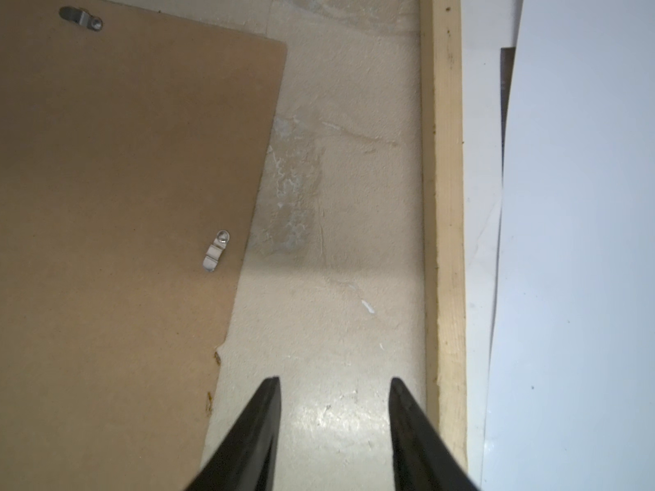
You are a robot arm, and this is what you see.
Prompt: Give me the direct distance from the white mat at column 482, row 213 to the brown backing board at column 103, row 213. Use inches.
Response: 8.7

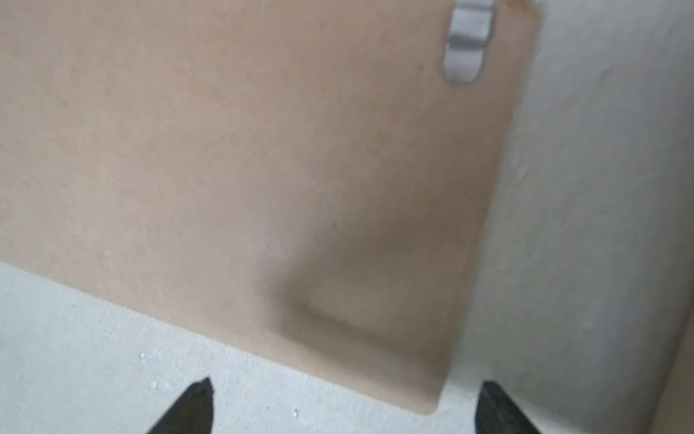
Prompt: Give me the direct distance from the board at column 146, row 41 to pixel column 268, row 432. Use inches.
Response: 4.5

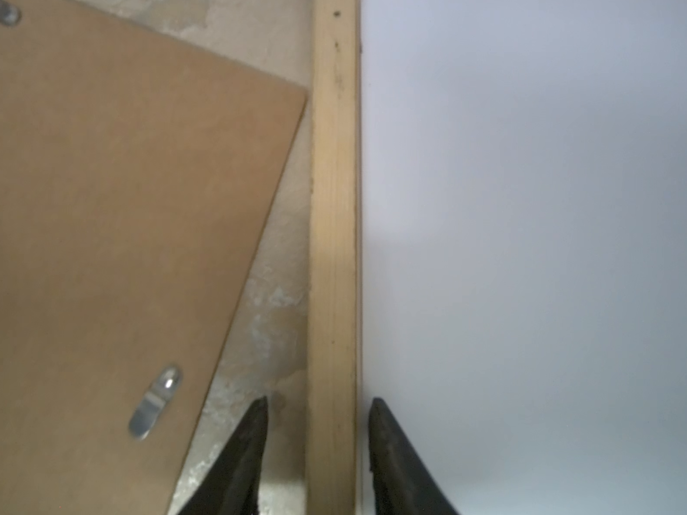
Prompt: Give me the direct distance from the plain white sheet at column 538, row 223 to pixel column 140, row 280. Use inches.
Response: 5.9

